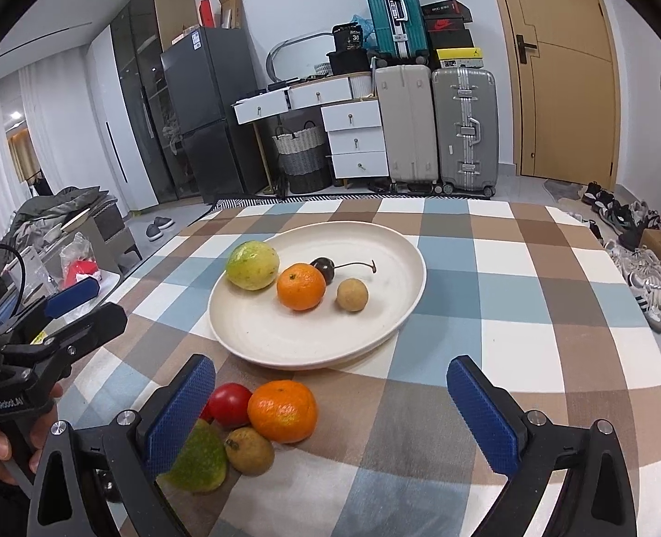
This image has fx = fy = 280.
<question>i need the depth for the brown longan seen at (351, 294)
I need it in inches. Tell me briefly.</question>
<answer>The camera sees the brown longan seen at (351, 294) at a depth of 8.8 inches.</answer>
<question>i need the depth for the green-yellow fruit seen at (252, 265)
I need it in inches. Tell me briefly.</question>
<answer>The camera sees the green-yellow fruit seen at (252, 265) at a depth of 10.1 inches.</answer>
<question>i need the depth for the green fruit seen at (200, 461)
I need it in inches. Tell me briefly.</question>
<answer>The camera sees the green fruit seen at (200, 461) at a depth of 4.4 inches.</answer>
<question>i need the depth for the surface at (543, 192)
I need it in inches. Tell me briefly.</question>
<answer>The camera sees the surface at (543, 192) at a depth of 54.9 inches.</answer>
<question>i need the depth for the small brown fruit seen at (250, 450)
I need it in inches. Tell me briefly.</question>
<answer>The camera sees the small brown fruit seen at (250, 450) at a depth of 5.0 inches.</answer>
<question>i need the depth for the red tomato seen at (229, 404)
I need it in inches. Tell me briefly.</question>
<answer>The camera sees the red tomato seen at (229, 404) at a depth of 6.0 inches.</answer>
